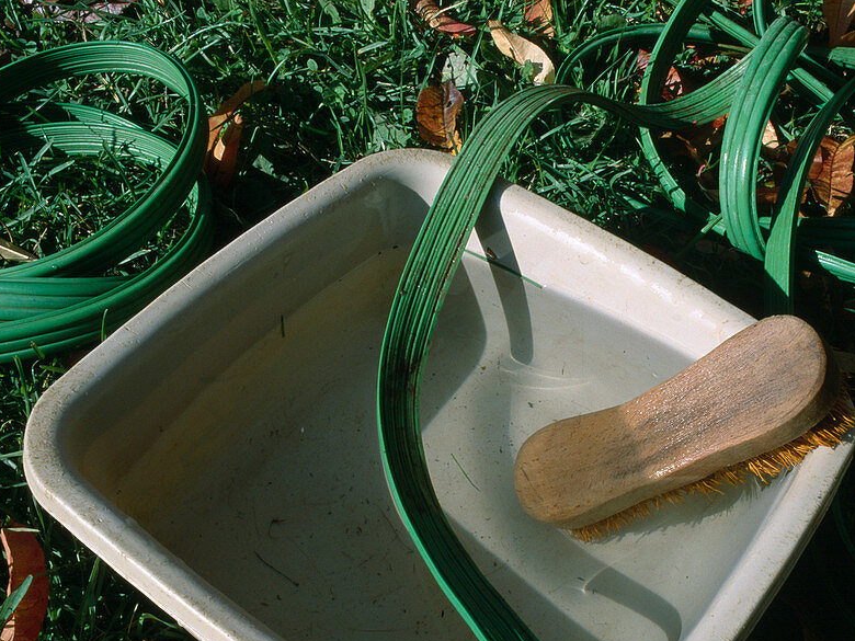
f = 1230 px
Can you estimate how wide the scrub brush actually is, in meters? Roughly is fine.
0.06
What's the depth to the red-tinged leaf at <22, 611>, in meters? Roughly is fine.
0.70
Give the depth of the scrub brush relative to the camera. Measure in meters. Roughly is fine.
0.63
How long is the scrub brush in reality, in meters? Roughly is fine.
0.18
